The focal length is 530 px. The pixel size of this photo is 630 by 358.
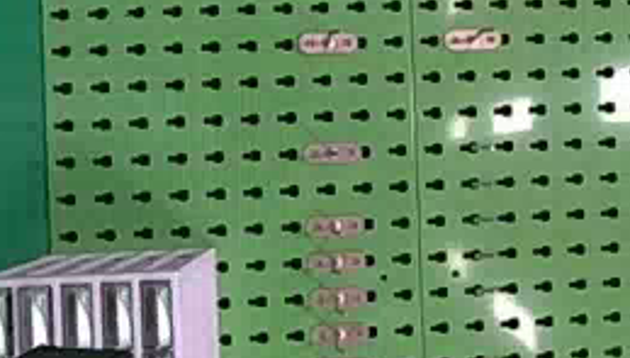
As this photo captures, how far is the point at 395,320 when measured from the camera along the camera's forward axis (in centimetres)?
73.2

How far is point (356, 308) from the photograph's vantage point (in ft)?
2.416

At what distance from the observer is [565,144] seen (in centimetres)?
70.9

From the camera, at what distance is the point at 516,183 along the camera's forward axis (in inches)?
27.84

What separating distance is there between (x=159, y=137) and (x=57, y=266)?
0.200 m

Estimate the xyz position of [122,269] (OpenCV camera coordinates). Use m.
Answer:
(-0.215, 0.102, 0.636)

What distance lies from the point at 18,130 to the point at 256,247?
1.083 feet

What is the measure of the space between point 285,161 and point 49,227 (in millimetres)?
330

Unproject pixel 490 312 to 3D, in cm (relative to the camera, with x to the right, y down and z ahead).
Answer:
(24.7, 18.9, 72.1)

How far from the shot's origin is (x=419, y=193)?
72.1 cm

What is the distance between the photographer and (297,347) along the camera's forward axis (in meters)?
0.746

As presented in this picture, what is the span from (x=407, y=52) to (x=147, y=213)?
1.374 feet

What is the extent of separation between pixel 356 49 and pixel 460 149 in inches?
8.07

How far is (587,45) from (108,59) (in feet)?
2.177

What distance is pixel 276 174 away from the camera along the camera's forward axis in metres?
0.736

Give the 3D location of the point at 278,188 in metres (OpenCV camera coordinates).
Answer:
(-0.047, 0.013, 0.736)

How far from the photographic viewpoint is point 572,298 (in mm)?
710

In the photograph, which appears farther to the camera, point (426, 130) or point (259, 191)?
point (259, 191)

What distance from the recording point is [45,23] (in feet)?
2.467
